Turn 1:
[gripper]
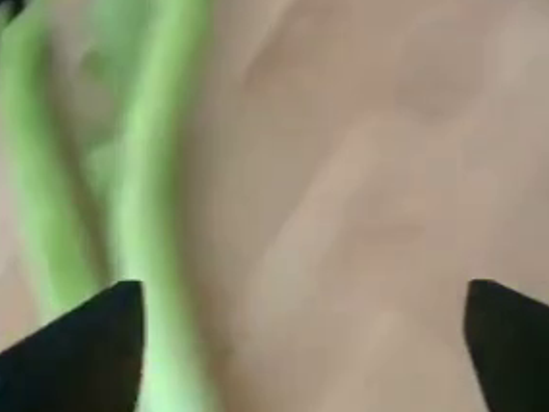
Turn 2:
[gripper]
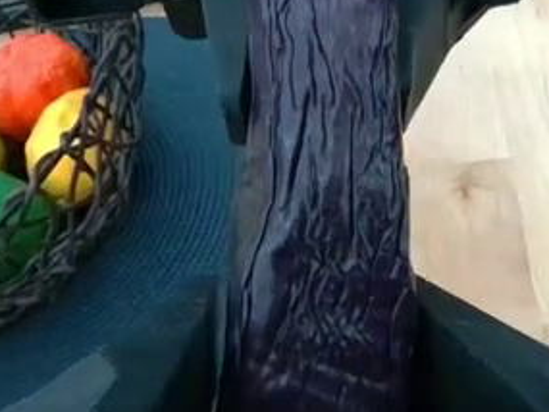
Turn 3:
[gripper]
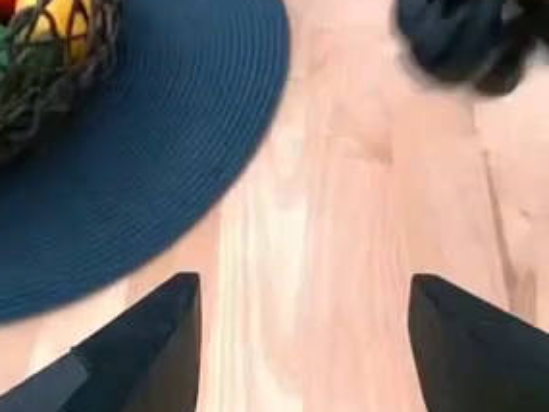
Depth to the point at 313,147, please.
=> 13.9 inches
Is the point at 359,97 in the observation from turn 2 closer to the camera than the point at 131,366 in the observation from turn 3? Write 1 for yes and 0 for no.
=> 0
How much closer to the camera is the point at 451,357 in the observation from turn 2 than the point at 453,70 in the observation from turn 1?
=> 5.8 inches
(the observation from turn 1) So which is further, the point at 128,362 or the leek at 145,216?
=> The leek at 145,216
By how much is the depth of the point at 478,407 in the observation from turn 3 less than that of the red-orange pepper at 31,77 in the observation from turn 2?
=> 12.1 inches
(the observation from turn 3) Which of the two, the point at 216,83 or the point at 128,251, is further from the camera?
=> The point at 216,83
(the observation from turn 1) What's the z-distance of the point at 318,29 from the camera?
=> 9.6 inches
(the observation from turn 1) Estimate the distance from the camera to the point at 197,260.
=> 9.5 inches
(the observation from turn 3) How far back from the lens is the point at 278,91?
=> 14.9 inches
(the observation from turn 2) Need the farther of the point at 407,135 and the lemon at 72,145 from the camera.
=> The point at 407,135
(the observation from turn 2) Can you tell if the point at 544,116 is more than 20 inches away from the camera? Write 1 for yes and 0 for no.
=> 0
